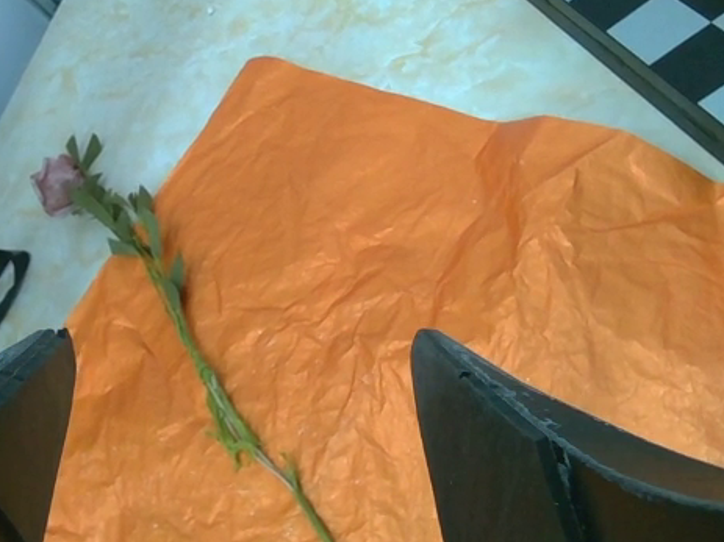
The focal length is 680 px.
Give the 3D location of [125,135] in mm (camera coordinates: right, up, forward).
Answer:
(-227, 131, 621)

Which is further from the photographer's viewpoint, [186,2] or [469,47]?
[186,2]

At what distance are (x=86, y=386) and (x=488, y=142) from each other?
0.345 meters

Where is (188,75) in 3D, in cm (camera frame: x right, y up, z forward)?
(-16.4, 18.5, 61.6)

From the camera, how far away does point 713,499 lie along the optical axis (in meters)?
0.068

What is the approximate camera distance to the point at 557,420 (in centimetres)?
9.9

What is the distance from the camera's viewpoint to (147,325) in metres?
0.504

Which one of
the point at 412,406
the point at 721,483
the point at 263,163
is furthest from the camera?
the point at 263,163

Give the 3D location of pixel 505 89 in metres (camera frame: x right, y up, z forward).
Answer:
(0.093, 0.120, 0.463)

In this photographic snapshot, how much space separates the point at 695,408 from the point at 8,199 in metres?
0.633

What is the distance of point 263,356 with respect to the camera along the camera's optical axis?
1.468 feet

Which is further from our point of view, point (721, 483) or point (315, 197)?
point (315, 197)

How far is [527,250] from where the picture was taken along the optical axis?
375 mm

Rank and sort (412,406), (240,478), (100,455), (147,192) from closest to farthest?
(412,406) → (240,478) → (100,455) → (147,192)

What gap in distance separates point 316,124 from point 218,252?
0.125m

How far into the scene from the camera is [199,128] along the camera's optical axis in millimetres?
578

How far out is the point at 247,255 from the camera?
0.492m

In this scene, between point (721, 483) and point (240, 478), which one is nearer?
point (721, 483)

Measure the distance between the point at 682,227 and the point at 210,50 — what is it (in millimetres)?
435

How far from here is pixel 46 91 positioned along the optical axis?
0.723 meters

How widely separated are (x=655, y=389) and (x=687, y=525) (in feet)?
0.981

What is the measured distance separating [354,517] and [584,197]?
0.213 meters

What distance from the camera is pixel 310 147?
512 mm
